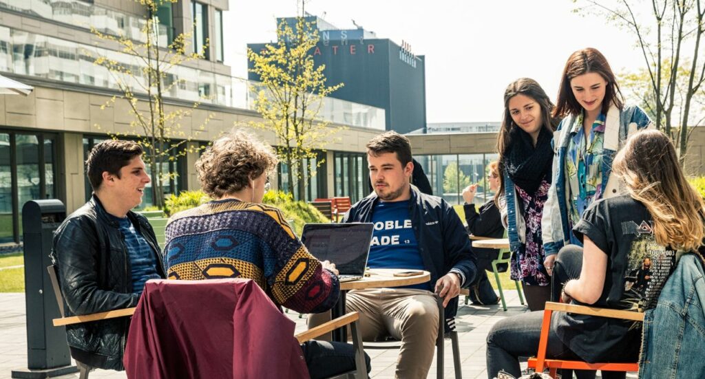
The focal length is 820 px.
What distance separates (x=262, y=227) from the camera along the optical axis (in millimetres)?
3094

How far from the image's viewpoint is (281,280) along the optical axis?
10.3ft

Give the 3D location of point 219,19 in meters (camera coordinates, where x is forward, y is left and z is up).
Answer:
(36.97, 6.02, 7.69)

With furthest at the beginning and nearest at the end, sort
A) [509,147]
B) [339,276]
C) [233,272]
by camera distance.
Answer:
[509,147] → [339,276] → [233,272]

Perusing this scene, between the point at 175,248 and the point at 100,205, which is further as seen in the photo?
the point at 100,205

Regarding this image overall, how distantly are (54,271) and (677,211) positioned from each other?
3.04m

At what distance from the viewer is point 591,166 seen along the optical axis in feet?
13.9

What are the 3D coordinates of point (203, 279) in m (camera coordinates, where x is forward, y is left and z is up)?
(2.99, 0.54, -0.33)

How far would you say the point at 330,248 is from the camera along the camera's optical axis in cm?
420

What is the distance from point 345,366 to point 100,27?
25418 millimetres

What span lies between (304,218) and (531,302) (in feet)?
53.1

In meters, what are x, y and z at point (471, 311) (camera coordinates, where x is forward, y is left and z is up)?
(8.89, -1.29, -1.33)

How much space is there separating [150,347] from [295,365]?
0.51 m

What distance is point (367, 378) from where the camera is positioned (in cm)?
350

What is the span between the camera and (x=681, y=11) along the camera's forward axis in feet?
48.9

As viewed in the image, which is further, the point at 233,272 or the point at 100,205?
the point at 100,205

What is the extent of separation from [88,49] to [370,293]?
1883 centimetres

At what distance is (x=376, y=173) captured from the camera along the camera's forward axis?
473 centimetres

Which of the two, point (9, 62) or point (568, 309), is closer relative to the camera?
point (568, 309)

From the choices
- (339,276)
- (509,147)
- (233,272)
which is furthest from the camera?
(509,147)

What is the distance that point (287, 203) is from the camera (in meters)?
21.2

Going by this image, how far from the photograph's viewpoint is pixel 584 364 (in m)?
3.33

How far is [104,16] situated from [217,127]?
512 cm
